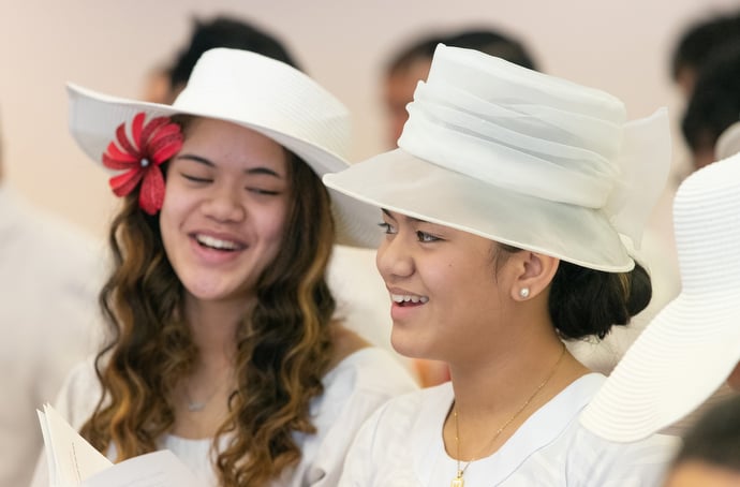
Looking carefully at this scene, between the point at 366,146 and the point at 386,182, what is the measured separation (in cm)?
491

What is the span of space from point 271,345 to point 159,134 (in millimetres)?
450

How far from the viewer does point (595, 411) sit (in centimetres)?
244

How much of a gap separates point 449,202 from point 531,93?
0.19 m

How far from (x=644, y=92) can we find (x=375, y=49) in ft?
3.63

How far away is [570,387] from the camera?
10.6 ft

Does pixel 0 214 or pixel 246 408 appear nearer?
pixel 246 408

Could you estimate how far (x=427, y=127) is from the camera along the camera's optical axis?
126 inches

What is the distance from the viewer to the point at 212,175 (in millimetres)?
4097

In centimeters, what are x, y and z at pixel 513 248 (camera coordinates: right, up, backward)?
(20, -1, -319)

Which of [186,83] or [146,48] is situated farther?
[146,48]

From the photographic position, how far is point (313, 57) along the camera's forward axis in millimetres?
8112

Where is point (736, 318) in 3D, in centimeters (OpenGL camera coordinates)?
(39, -8, -236)

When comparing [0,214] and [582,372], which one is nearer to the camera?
[582,372]

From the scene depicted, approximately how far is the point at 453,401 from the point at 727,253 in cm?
113

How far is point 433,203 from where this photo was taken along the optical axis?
3099 millimetres

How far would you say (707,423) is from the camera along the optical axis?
1.82m

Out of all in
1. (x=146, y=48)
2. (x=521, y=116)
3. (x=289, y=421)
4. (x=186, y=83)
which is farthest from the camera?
(x=146, y=48)

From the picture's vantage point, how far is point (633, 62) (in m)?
7.39

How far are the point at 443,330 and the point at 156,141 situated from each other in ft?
3.79

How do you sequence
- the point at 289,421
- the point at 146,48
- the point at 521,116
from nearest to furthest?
1. the point at 521,116
2. the point at 289,421
3. the point at 146,48

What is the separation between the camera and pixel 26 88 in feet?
27.4

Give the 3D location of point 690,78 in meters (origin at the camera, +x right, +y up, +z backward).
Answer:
(0.87, 0.45, -6.12)
